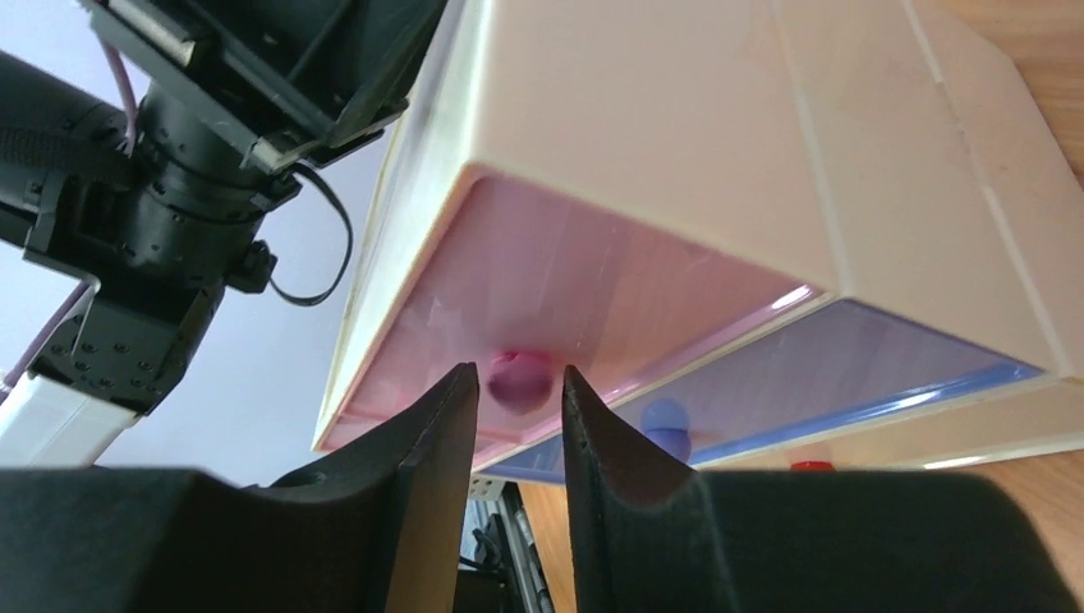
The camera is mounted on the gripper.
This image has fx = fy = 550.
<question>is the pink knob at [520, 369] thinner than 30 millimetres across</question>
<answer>yes</answer>
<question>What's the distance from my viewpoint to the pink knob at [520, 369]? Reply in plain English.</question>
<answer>From the viewpoint of this photo, the pink knob at [520, 369] is 0.148 metres away.</answer>
